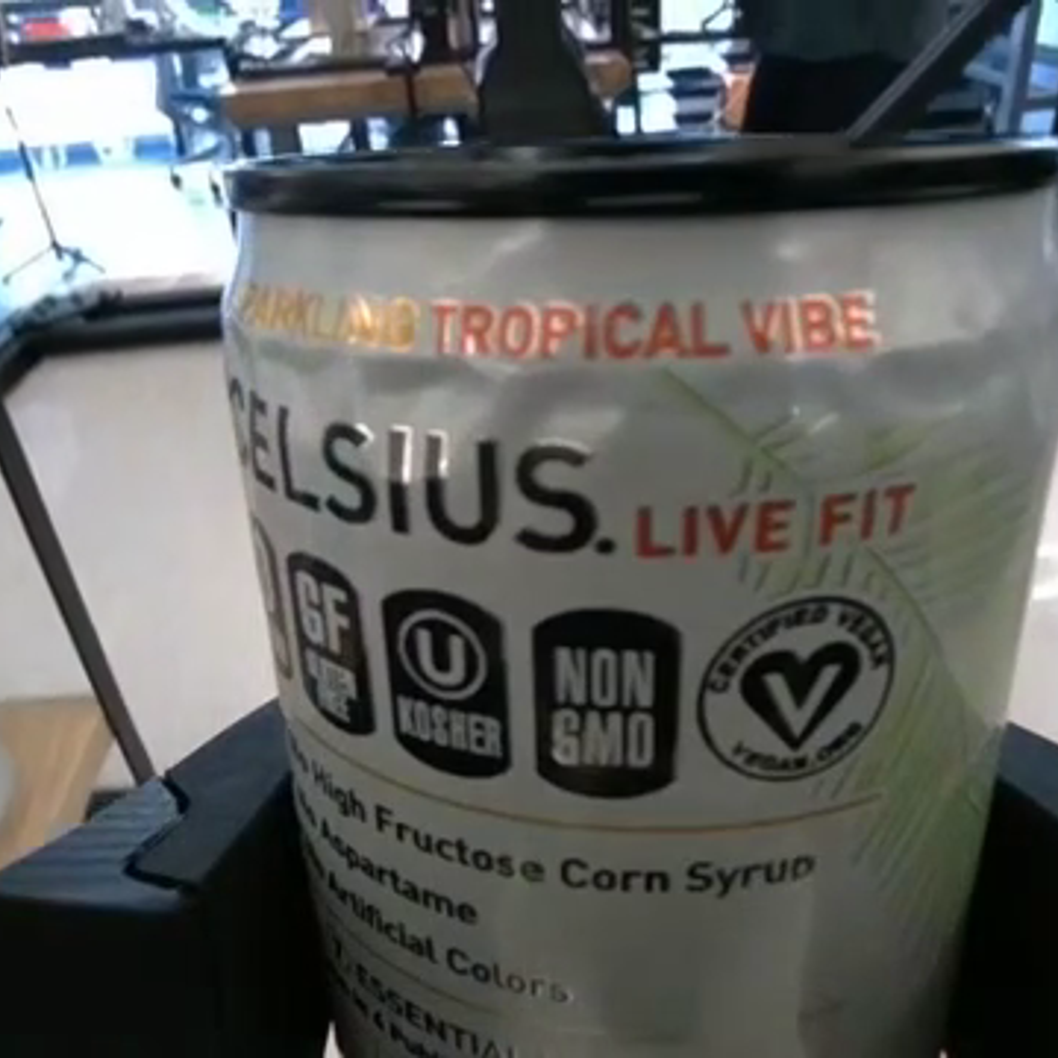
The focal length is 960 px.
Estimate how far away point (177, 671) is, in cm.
37.7
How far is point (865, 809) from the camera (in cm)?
6.2
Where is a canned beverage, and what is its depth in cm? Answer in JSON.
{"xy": [648, 380], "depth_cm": 5.0}
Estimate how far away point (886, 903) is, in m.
0.066
